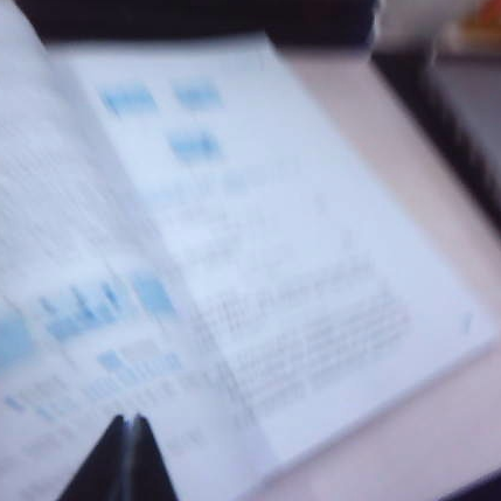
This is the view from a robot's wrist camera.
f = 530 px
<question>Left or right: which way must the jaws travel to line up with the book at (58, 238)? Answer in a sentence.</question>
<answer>Relative to my fingers, the book at (58, 238) is on my left.</answer>
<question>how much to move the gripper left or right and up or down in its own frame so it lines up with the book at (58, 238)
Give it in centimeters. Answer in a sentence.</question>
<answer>In gripper coordinates, pointing the fingers straight at the book at (58, 238) calls for a shift of 3.9 cm to the left and 2.4 cm down.</answer>
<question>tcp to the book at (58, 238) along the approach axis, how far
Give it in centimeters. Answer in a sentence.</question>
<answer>The fingertips would come level with the book at (58, 238) after a forward move of 10.9 cm.</answer>
